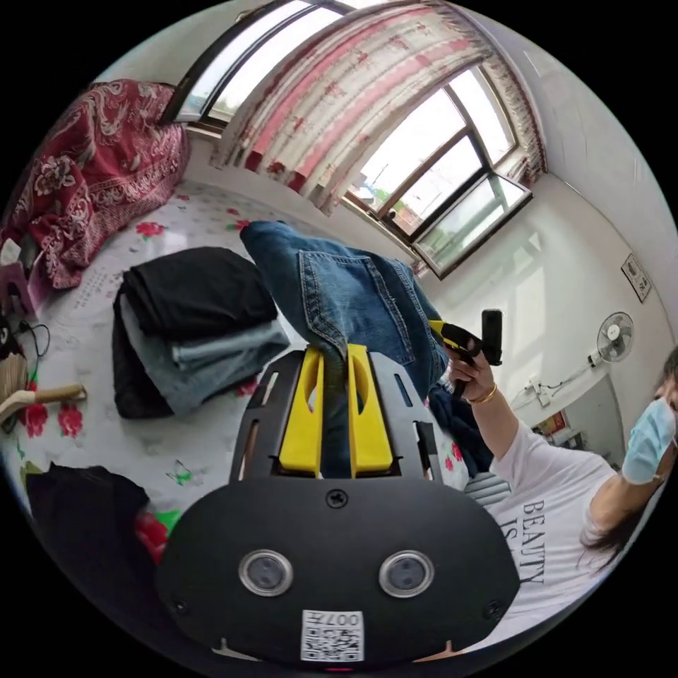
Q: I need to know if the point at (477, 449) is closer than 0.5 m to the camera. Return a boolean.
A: False
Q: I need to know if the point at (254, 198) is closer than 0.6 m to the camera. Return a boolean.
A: False
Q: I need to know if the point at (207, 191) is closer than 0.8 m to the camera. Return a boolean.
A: False
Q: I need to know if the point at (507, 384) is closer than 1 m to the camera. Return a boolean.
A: False
